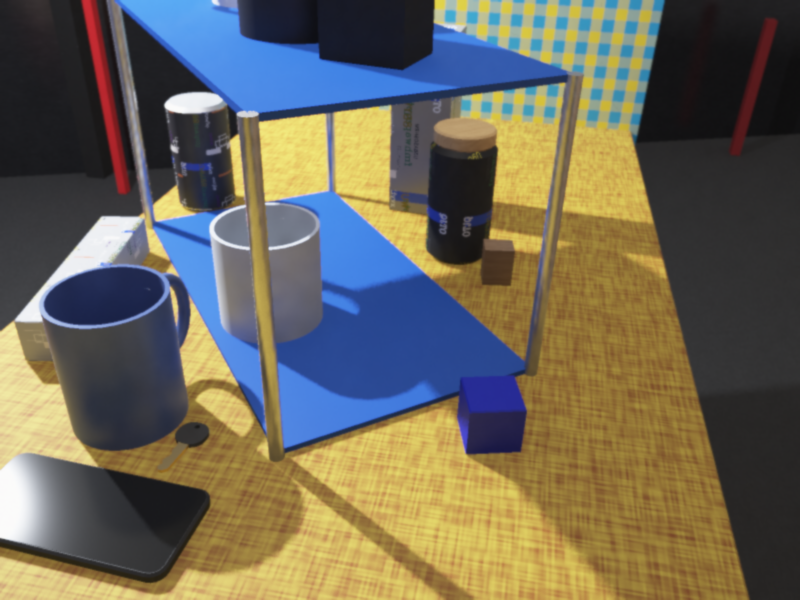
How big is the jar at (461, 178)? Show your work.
Real size ≈ 14.5 cm
Opposite edges: (457, 264), (465, 118)
Apparent size = sqrt((465 - 457)^2 + (264 - 118)^2) = 146 px
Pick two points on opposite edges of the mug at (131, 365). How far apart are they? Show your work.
Real size ≈ 12.9 cm
Opposite edges: (104, 266), (152, 442)
Apparent size = sqrt((152 - 104)^2 + (442 - 266)^2) = 182 px
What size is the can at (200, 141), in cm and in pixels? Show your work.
Real size ≈ 13.0 cm
Opposite edges: (194, 93), (210, 210)
Apparent size = sqrt((210 - 194)^2 + (210 - 93)^2) = 118 px
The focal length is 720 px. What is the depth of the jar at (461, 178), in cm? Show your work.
Distance from the camera = focal length * real size / apparent size = 720 * 14.5 / 146 = 71.5 cm
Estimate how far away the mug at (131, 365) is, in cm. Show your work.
Distance from the camera = focal length * real size / apparent size = 720 * 12.9 / 182 = 51.0 cm
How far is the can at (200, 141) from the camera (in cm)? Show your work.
Distance from the camera = focal length * real size / apparent size = 720 * 13.0 / 118 = 79.3 cm
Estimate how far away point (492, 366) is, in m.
0.588
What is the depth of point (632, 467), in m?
0.501
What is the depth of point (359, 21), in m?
0.456
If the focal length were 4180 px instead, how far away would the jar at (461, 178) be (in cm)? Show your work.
Distance from the camera = focal length * real size / apparent size = 4180 * 14.5 / 146 = 415.1 cm
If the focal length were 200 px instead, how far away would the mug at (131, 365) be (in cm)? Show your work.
Distance from the camera = focal length * real size / apparent size = 200 * 12.9 / 182 = 14.2 cm
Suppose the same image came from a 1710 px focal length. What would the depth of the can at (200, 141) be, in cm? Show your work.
Distance from the camera = focal length * real size / apparent size = 1710 * 13.0 / 118 = 188.4 cm
